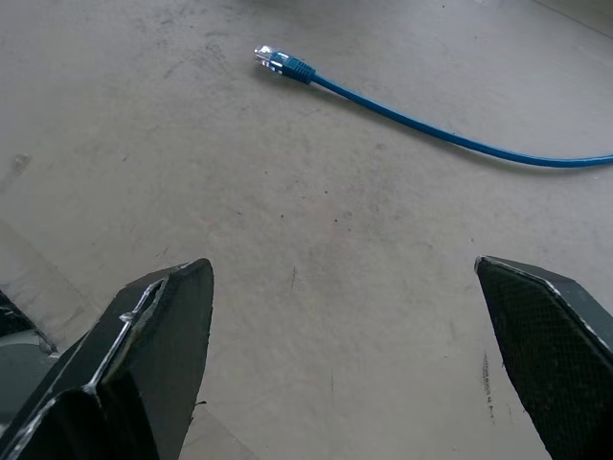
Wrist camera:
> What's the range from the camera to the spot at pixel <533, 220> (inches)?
7.8
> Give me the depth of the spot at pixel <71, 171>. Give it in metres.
0.196
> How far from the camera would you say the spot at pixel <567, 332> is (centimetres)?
6.5
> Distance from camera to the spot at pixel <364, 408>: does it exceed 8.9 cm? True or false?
True
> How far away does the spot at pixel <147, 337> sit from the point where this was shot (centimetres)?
6.2
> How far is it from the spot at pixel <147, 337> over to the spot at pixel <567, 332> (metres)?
0.072
